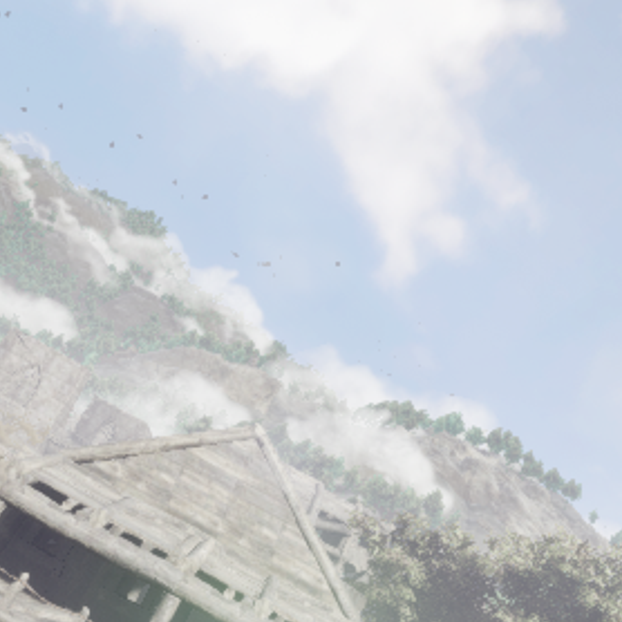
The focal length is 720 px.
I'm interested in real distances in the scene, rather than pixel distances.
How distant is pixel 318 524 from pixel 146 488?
68.0ft

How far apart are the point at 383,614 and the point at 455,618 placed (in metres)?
2.84

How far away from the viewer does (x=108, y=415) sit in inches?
2780

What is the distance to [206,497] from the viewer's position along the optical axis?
59.5ft

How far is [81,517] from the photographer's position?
15.3m

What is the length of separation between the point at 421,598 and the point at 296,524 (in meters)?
13.2

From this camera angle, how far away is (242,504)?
59.4ft

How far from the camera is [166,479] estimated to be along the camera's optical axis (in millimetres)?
18236

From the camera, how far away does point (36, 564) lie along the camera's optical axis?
1687 cm

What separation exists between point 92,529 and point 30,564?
2.89m

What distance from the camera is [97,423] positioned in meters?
70.2

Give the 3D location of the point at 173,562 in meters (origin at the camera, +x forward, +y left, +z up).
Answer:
(15.24, 3.04, -5.60)

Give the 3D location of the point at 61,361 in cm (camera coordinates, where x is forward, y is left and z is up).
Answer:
(4767, 1698, -370)

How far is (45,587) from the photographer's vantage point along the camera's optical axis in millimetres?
16649

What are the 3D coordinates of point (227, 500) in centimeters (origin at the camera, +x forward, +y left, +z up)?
(1812, 221, -499)

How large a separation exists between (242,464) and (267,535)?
1929 millimetres

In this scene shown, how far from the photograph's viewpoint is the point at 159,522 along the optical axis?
17001 millimetres

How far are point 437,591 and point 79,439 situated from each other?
160ft
